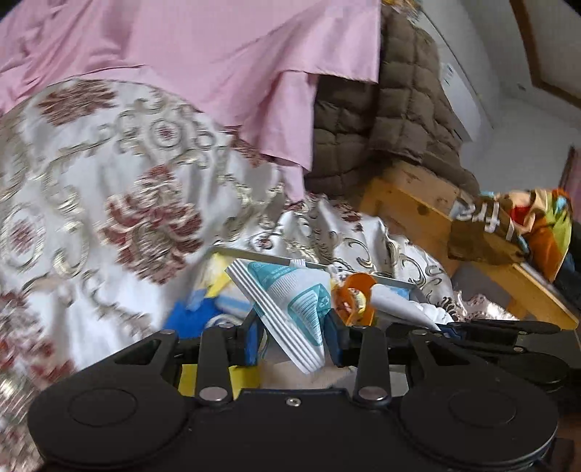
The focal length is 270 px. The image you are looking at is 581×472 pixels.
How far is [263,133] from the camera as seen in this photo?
0.607 m

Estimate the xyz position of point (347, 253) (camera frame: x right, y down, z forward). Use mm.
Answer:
(98, 4, 488)

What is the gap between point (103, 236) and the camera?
298 millimetres

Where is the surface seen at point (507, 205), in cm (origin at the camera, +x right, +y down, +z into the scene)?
(44.6, -9.5, 43.4)

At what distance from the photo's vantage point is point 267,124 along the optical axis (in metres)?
0.599

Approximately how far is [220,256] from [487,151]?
3020 mm

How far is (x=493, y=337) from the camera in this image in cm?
16.8

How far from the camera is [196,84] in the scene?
0.660 meters

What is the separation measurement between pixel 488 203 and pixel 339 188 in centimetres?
37.1

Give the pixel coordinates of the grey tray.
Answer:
(261,257)

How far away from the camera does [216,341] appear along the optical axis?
0.089 meters

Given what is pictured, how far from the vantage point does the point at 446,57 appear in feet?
4.120

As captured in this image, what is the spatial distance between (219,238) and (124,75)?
0.419 meters

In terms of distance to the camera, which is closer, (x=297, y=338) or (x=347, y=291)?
(x=297, y=338)

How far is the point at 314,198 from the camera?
2.196ft

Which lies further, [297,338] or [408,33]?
[408,33]

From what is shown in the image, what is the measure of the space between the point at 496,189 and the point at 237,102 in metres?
2.600

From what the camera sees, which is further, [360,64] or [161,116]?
[360,64]
